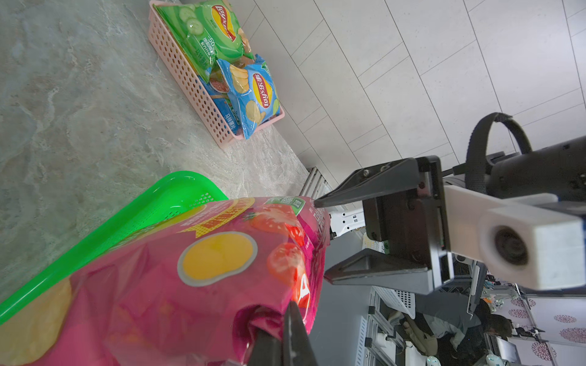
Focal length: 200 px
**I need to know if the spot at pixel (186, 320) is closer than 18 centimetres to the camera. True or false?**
true

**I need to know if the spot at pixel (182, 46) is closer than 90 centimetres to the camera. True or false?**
true

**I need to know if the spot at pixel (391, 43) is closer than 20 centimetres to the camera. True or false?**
false

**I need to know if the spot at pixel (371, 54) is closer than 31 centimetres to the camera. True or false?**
false

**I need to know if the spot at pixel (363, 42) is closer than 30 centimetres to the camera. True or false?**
false

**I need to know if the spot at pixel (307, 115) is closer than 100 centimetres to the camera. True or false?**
true

